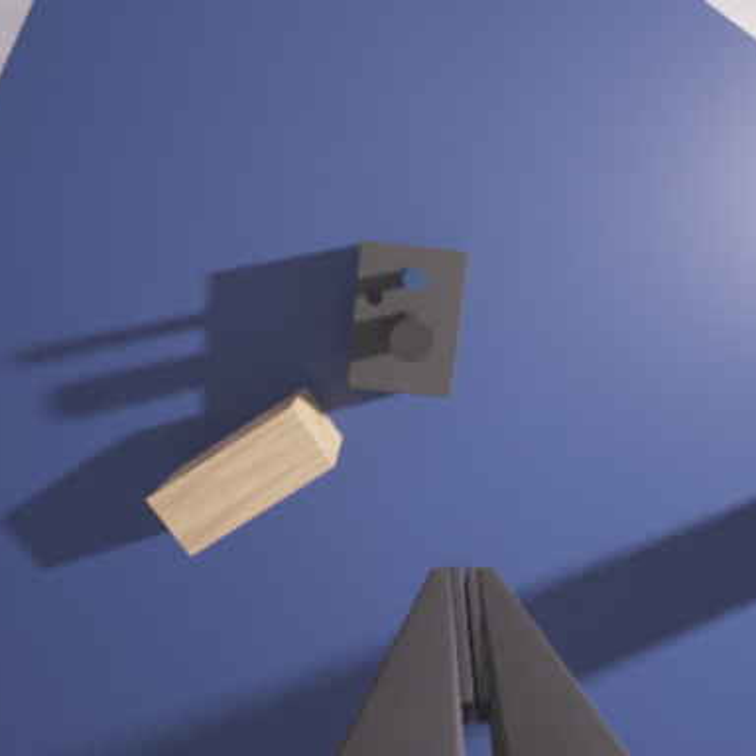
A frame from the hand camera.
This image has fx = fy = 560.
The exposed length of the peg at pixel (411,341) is 0.051 metres.
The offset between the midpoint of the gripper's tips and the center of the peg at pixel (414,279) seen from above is 0.055 metres.
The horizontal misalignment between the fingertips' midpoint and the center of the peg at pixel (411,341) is 0.027 metres.
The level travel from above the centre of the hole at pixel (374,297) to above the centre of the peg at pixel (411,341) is 0.026 metres.
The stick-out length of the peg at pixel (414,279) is 0.060 metres.
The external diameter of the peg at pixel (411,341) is 0.021 metres.
